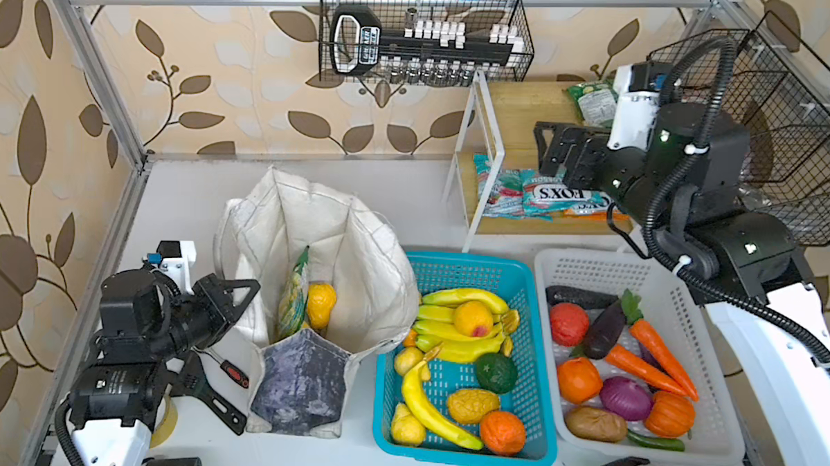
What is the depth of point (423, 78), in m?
0.90
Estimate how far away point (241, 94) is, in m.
1.12
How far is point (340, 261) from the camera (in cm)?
100.4
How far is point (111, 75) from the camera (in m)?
1.09
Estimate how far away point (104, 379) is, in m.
0.52
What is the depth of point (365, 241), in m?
0.81
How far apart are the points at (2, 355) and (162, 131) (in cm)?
59.4
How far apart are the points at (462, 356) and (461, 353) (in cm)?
0.6
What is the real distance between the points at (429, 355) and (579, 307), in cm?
30.1
